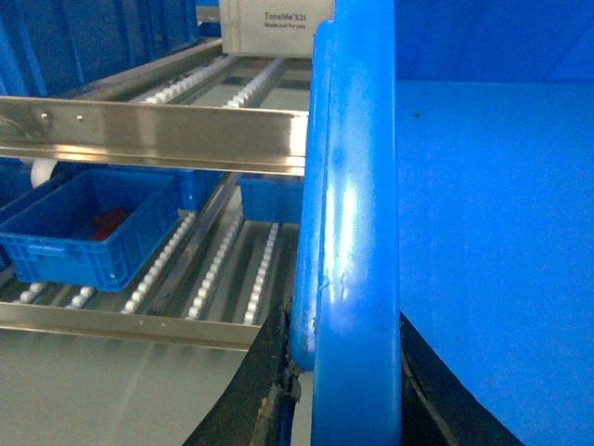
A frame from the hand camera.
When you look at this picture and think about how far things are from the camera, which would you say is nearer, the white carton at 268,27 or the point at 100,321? Measured from the camera, the closer of the white carton at 268,27 and the point at 100,321 is the point at 100,321.
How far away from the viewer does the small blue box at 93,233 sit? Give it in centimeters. Looking through the camera, the small blue box at 93,233 is about 116.8 centimetres away.
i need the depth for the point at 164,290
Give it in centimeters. The distance between the camera and the point at 164,290 comes out to 96.7 centimetres.
